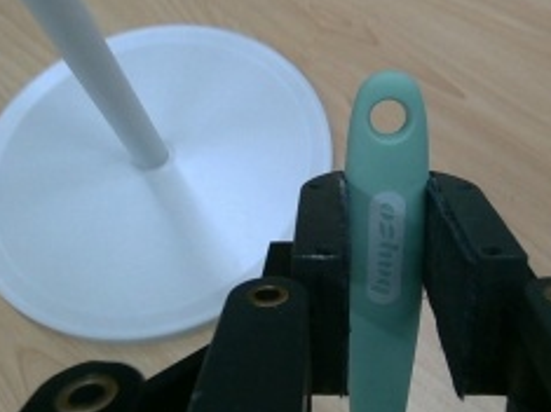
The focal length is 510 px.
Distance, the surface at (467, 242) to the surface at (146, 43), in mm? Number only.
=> 314
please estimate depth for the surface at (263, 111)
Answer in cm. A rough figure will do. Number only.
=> 31
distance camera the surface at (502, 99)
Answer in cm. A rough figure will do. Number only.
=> 31
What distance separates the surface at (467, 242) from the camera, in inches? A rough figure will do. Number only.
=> 3
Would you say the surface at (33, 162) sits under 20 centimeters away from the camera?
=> No
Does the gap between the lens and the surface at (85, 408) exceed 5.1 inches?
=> No
